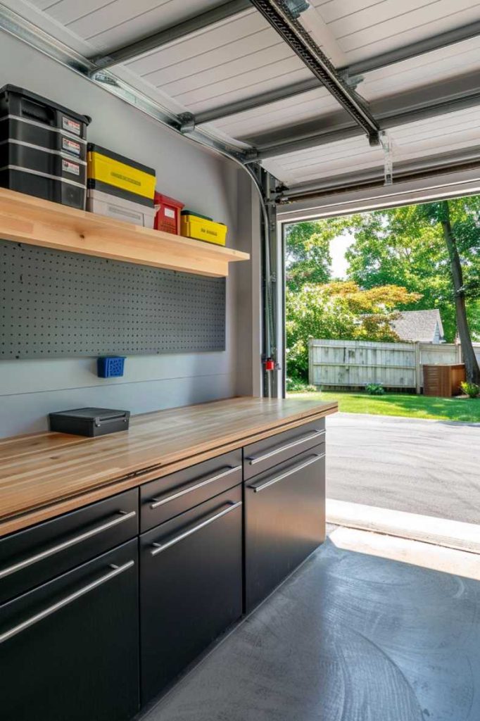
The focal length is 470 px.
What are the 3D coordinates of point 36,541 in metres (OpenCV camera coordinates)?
(-0.50, 0.44, 1.14)

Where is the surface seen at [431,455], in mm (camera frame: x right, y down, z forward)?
(1289, 643, 3166)

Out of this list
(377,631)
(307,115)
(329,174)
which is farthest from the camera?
(329,174)

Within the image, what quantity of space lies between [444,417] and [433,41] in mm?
1990

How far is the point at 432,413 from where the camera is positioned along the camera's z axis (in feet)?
9.55

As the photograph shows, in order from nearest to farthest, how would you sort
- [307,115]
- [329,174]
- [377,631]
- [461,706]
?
1. [461,706]
2. [377,631]
3. [307,115]
4. [329,174]

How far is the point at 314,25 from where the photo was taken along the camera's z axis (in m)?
1.67

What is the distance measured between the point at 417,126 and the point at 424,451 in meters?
1.99

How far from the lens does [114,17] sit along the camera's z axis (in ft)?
5.43

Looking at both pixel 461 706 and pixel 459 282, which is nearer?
pixel 461 706

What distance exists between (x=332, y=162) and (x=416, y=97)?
70 centimetres

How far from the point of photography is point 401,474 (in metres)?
3.28

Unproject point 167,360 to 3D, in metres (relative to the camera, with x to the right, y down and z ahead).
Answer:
(-0.40, 0.00, 2.62)

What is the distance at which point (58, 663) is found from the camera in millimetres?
1212

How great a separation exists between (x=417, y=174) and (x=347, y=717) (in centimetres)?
271

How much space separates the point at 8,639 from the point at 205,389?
1933mm

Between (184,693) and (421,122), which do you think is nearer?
(184,693)

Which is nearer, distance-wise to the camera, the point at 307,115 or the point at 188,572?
the point at 188,572

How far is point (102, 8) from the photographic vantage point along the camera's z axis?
1602 mm

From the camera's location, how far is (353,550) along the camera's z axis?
2.79 metres

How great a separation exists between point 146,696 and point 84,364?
1295 mm

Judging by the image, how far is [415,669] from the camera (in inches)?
70.4

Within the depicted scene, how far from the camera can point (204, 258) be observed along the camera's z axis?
2650 millimetres
